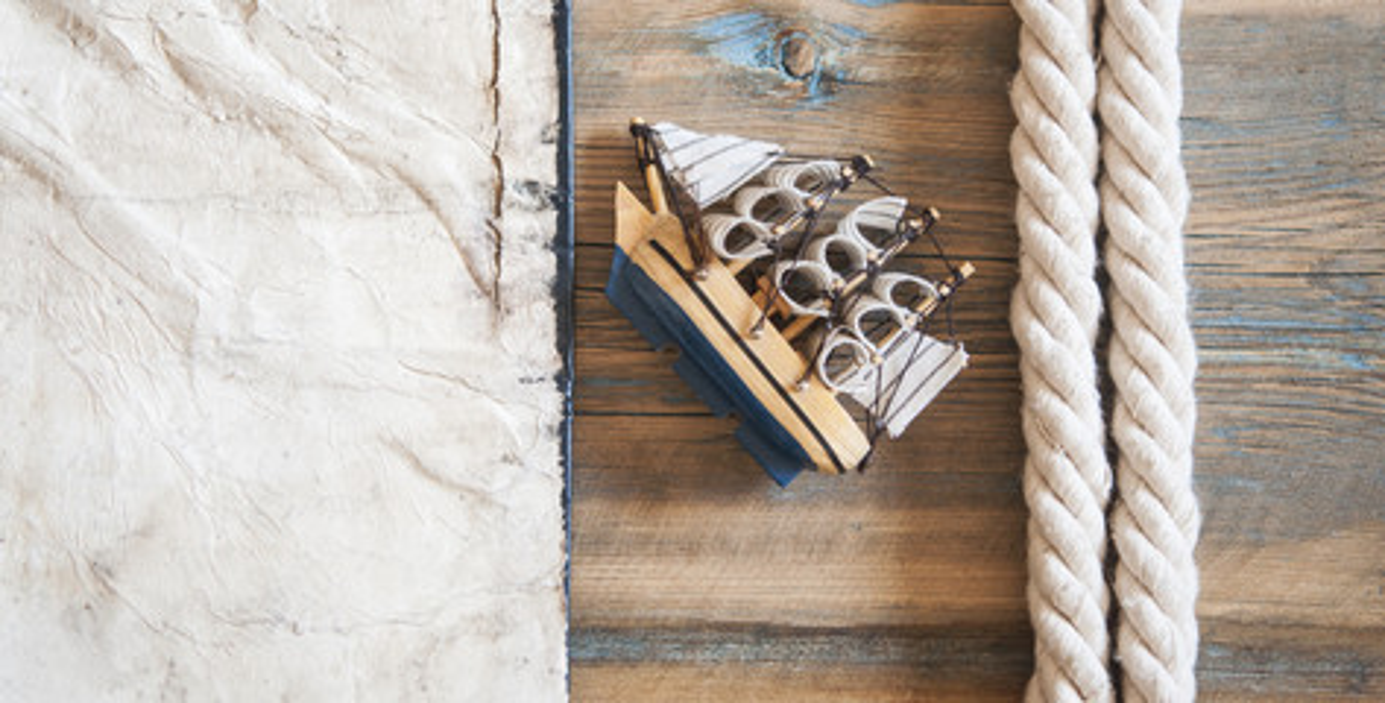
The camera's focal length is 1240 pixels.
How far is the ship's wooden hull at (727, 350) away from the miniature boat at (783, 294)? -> about 1.9 cm
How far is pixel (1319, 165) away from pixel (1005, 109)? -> about 8.7 cm
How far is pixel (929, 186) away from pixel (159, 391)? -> about 20.5 cm
